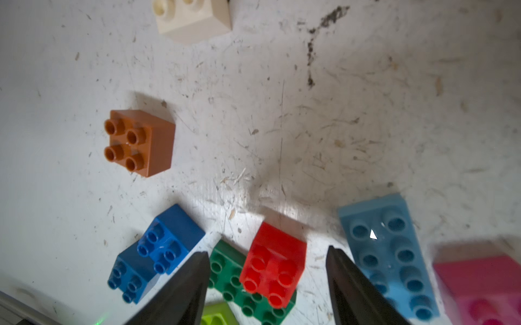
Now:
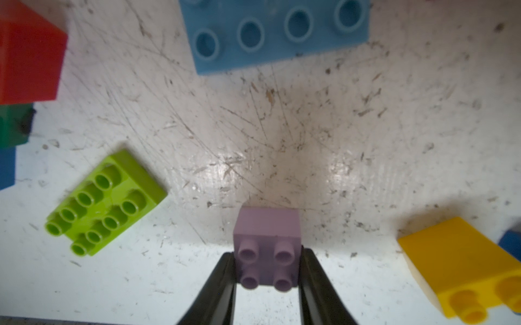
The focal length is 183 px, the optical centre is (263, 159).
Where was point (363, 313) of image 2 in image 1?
out of view
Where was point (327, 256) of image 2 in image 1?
out of view
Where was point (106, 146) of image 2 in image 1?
[212, 297]
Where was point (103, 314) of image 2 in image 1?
out of view
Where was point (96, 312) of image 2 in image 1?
out of view
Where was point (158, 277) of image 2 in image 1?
out of view
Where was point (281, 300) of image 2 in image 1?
out of view
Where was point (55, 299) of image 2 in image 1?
out of view
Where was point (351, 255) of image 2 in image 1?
out of view
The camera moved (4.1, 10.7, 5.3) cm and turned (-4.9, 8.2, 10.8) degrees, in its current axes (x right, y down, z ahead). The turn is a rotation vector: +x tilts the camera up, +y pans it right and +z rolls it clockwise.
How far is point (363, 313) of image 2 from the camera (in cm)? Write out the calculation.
Same point in image 1: out of view, so can't triangulate
Depth ≈ 12.5 cm
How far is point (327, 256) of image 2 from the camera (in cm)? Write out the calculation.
Same point in image 1: out of view, so can't triangulate
Depth ≈ 11.2 cm
